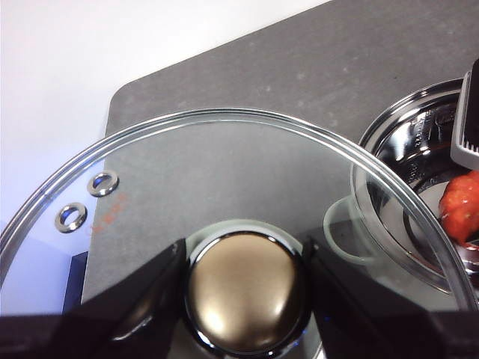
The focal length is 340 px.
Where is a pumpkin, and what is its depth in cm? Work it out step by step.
Pixel: (462, 206)
Edges: (458, 176), (458, 244)
Apparent span = 244 − 176 = 68 px
Physical span ≈ 7.1 cm
Depth = focal length × physical span / apparent span = 340 × 7.1 / 68 = 35.5 cm
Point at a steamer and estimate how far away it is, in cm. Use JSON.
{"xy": [408, 161], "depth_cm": 40.3}
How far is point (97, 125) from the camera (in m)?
0.941
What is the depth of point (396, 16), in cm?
67.4
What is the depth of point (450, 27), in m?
0.612
